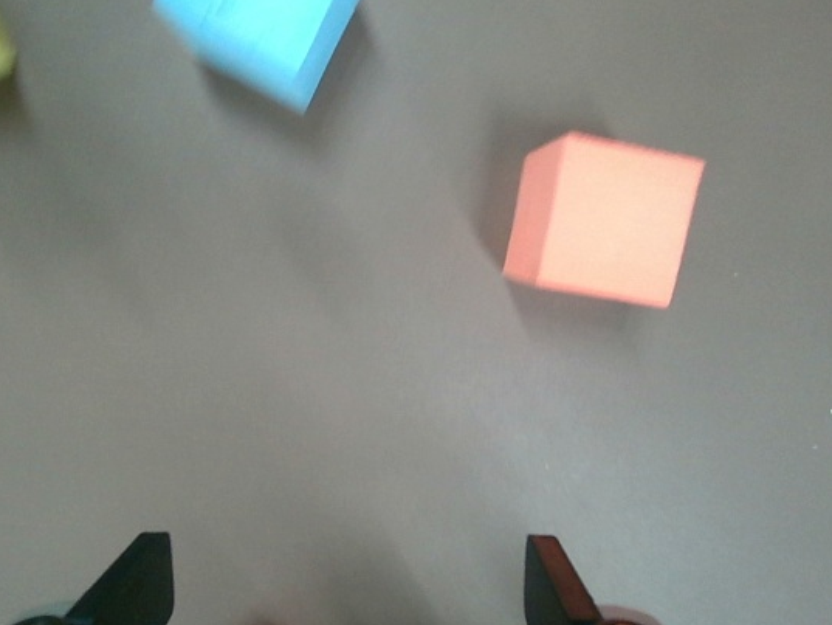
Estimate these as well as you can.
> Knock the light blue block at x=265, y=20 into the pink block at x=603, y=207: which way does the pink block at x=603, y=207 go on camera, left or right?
right
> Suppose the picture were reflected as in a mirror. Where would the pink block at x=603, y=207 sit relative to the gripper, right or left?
left
